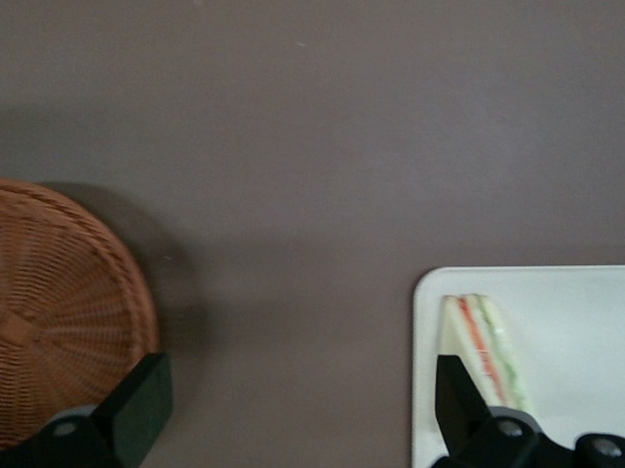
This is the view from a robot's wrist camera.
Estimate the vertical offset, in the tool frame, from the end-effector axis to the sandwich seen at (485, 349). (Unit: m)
The TCP, moving up or down in the end effector's frame to center on the sandwich seen at (485, 349), needs to go 0.134 meters down.
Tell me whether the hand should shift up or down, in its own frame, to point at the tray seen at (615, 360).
In the gripper's own frame, the vertical direction toward the tray seen at (615, 360) is down.
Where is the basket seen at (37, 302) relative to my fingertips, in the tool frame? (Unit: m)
In the end effector's own frame, reaching the basket seen at (37, 302) takes a move of 0.281 meters left, 0.077 meters down and 0.263 meters forward.
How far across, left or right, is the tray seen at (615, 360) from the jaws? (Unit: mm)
In the left-right direction, the tray seen at (615, 360) is displaced from the claw by 302 millimeters right.
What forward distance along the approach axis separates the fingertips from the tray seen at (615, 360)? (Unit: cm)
The axial distance from the jaws to the tray seen at (615, 360) is 28.3 centimeters.
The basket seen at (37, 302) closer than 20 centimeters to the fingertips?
Nope
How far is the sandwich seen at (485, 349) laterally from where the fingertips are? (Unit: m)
In the left-right direction, the sandwich seen at (485, 349) is displaced from the claw by 0.163 meters right.
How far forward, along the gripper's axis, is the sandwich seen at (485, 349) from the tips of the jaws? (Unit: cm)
For the fingertips to be even with the sandwich seen at (485, 349), the arm must advance 28.0 centimeters.
